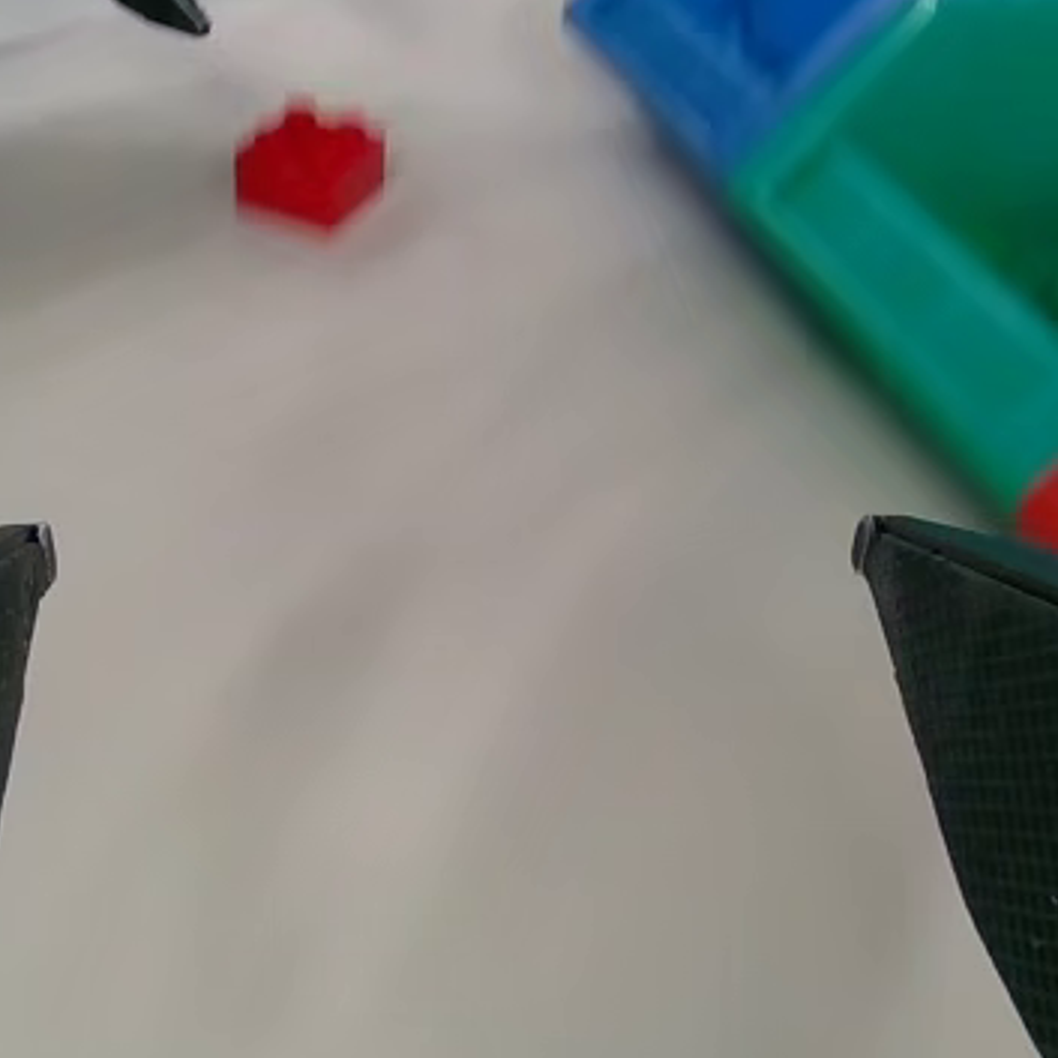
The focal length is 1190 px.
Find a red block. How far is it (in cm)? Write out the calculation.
Location: (313, 172)
Edges: (247, 145), (378, 188)
Size in pixels = √((378 - 247)² + (188 - 145)²) = 138 px
Actual size ≈ 3.7 cm
Distance from the camera = focal length × actual size / size in pixels = 1190 × 3.7 / 138 = 31.9 cm
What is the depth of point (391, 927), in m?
0.17
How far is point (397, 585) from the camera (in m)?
0.22
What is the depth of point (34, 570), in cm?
9.6
